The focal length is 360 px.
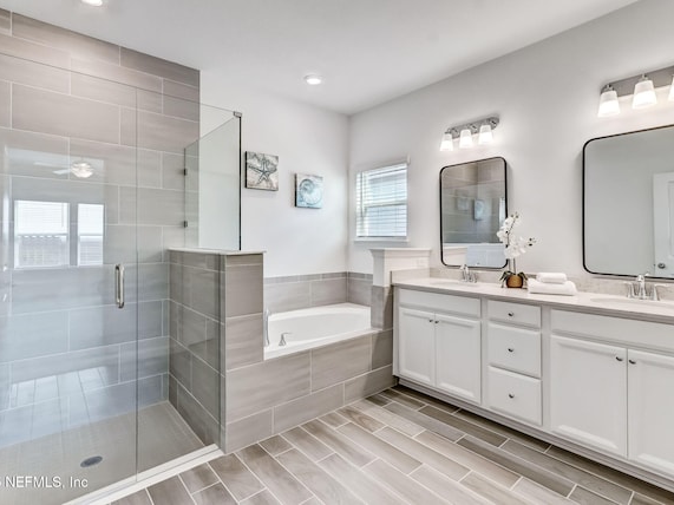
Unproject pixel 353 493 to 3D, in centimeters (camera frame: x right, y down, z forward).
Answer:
(8, 116, 174)

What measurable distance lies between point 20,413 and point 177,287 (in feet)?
3.61

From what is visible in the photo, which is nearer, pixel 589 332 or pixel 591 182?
pixel 589 332

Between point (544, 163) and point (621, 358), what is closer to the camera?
point (621, 358)

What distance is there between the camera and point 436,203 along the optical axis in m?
3.33

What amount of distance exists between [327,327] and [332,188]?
4.96 feet

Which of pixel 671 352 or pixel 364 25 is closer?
pixel 671 352

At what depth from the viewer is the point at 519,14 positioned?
90.5 inches

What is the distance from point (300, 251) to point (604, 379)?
2636 millimetres

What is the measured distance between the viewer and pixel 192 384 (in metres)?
2.37

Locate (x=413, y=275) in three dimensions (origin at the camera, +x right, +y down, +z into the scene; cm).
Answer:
(67, 20, 315)

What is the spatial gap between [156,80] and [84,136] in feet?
2.40

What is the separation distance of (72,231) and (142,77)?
1.29 meters

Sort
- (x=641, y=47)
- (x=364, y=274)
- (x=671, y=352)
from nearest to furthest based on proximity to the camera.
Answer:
(x=671, y=352), (x=641, y=47), (x=364, y=274)

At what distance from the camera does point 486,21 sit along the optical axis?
7.77 ft

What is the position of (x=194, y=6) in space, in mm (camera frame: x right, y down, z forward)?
(-864, -1488, 2187)

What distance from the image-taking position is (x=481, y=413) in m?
2.47

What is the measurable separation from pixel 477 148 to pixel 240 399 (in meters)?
2.60

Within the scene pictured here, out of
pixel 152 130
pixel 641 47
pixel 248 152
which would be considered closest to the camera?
pixel 641 47

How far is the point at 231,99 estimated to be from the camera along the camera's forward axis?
3.22m

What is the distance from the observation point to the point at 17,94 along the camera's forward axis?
85.4 inches

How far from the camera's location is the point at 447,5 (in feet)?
7.21

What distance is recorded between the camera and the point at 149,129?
2.69 metres
